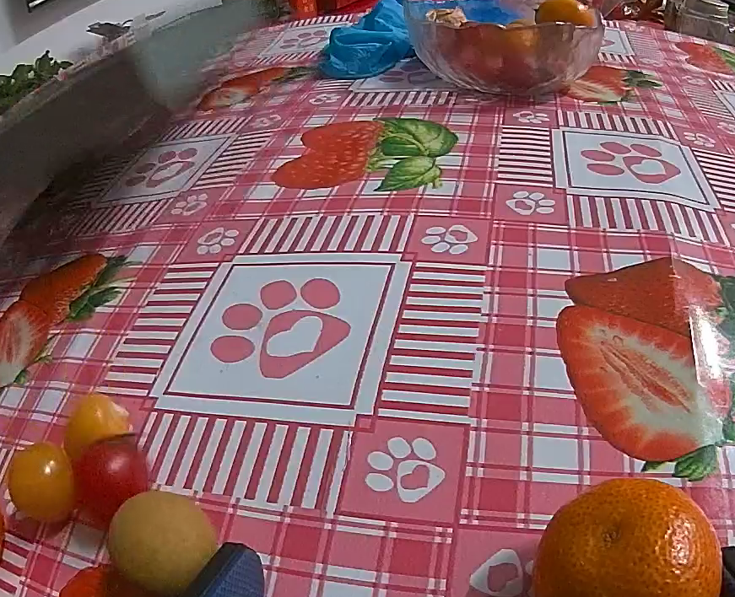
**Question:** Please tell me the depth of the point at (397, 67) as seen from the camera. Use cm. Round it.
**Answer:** The point at (397, 67) sits about 33 cm away.

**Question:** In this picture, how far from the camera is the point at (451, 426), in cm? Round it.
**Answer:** Its depth is about 12 cm.

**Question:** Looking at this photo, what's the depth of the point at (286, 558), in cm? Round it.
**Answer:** The depth is 11 cm.

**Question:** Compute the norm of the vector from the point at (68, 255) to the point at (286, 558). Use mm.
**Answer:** Just about 187 mm.

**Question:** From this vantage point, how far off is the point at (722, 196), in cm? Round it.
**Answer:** 19 cm from the camera.

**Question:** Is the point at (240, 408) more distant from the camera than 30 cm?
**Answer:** no

